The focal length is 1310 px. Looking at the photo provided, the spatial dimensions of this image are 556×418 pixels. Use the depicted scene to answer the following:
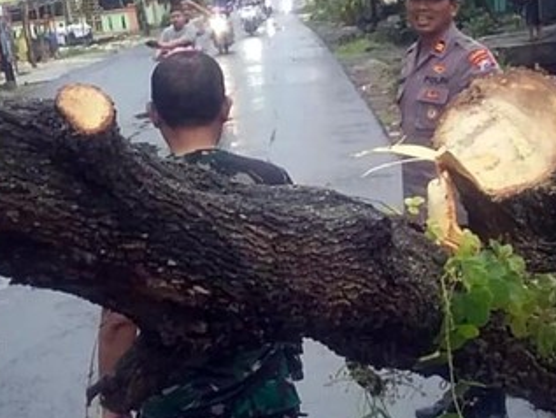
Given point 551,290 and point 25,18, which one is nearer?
point 551,290

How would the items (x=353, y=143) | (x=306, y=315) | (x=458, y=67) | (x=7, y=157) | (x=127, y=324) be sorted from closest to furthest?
(x=7, y=157) → (x=306, y=315) → (x=127, y=324) → (x=458, y=67) → (x=353, y=143)

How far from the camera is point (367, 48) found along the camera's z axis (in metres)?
31.0

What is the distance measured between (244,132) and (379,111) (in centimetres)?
201

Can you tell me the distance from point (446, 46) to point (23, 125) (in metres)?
2.96

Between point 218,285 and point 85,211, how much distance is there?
334mm

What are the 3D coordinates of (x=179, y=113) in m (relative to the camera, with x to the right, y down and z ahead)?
(-0.23, -0.23, 3.13)

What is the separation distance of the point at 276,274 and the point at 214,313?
0.46 feet

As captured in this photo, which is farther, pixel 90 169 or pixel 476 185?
pixel 476 185

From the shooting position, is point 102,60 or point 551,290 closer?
point 551,290

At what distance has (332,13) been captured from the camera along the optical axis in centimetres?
4866

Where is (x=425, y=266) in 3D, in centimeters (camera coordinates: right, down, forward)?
(30, 12, 268)

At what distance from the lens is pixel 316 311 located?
258cm

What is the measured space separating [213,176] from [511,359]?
74 cm

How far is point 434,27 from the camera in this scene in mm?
4965

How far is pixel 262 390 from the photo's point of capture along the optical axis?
10.00ft

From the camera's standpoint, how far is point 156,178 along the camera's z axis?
239 cm

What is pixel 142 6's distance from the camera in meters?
62.1

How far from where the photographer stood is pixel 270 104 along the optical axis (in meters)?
19.8

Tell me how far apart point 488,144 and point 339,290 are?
0.52 meters

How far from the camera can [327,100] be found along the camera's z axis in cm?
1951

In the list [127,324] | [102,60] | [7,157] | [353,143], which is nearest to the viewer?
[7,157]

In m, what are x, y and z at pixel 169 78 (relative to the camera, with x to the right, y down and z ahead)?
(-0.26, -0.31, 3.12)
